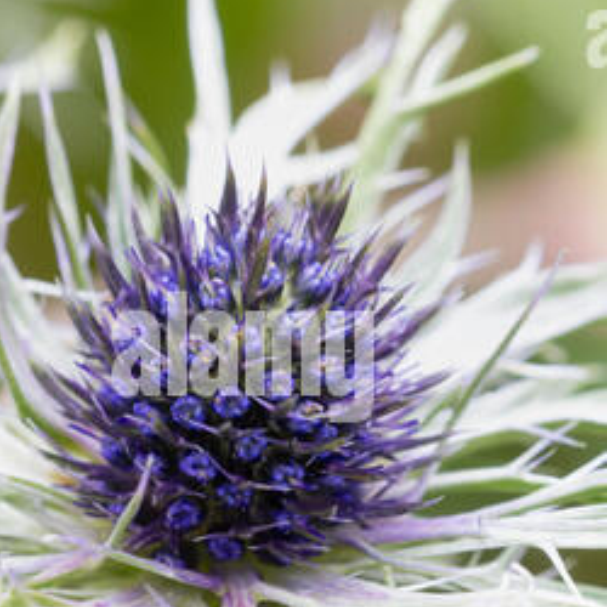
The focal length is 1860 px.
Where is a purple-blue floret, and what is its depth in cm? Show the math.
Position in the image: (244, 435)
Edges: (195, 566), (311, 197)
Apparent size = √((311 − 195)² + (566 − 197)²) = 387 px
Real size ≈ 2.1 cm
Depth = focal length × real size / apparent size = 1860 × 2.1 / 387 = 10.1 cm
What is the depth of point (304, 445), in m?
0.10
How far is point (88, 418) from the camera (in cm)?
10.1
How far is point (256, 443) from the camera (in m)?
0.10
